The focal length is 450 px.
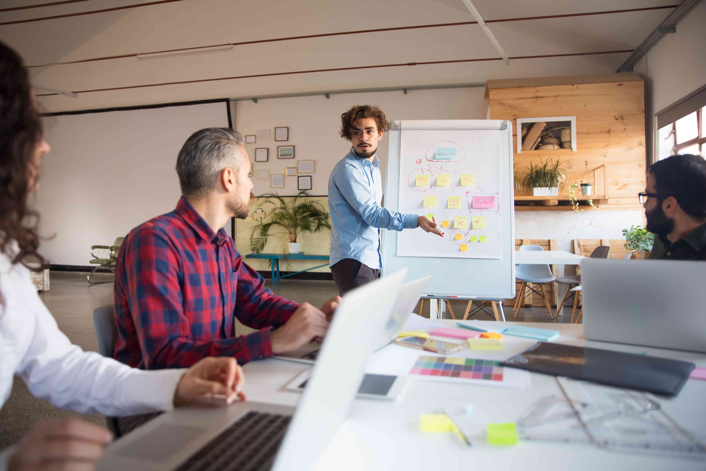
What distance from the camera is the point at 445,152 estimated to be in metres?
2.97

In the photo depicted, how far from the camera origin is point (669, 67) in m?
5.03

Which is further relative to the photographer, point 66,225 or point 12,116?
point 66,225

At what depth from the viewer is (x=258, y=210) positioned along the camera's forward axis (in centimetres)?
805

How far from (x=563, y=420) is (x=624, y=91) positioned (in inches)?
241

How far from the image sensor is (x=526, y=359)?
110cm

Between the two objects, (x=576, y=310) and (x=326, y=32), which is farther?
(x=326, y=32)

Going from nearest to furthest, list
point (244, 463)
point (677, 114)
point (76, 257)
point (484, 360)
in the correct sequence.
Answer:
point (244, 463) → point (484, 360) → point (677, 114) → point (76, 257)

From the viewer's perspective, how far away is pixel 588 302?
1.29 metres

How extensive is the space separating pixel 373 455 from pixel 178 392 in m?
0.40

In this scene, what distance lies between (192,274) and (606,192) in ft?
18.6

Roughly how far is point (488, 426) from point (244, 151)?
42.7 inches

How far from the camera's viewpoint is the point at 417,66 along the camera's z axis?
7188 millimetres

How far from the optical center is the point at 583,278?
1280 millimetres

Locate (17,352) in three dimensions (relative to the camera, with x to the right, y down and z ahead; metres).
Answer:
(-0.57, 0.20, 0.78)

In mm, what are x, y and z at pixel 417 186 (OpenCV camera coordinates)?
(424, -319, 2973)

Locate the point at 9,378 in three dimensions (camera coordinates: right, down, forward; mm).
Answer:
(-585, 243, 773)

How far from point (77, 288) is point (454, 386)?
7.59 metres

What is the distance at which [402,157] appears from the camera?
3.01 m

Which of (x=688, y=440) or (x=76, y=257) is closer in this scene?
(x=688, y=440)

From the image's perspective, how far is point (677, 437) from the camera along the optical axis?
70 centimetres

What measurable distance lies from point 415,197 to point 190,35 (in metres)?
6.27

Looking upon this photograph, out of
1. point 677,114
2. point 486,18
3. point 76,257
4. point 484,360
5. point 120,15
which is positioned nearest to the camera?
point 484,360
